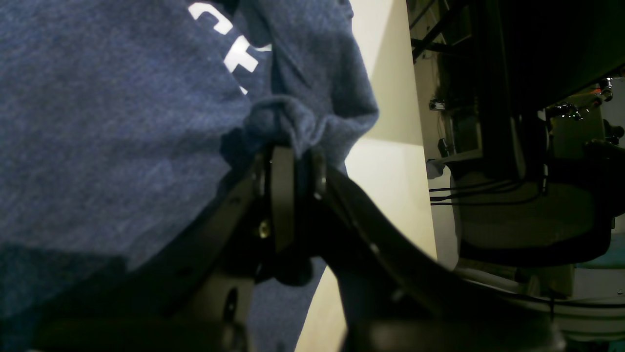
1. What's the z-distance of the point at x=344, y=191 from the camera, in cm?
8.5 cm.
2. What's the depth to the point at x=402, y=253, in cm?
6.3 cm.
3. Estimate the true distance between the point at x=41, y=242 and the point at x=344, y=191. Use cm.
10.5 cm.
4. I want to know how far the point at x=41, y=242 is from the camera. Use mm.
90 mm.
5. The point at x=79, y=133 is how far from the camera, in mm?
96 mm.
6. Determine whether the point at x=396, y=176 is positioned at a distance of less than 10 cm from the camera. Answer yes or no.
No.
